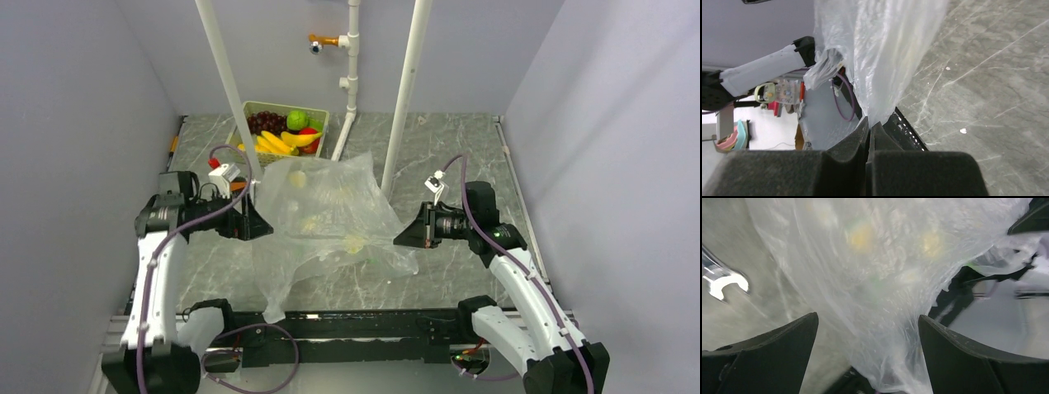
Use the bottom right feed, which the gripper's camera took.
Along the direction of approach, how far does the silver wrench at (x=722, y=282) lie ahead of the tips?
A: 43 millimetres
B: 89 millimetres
B: 89 millimetres
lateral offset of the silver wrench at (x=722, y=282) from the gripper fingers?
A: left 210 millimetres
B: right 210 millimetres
A: left 210 millimetres
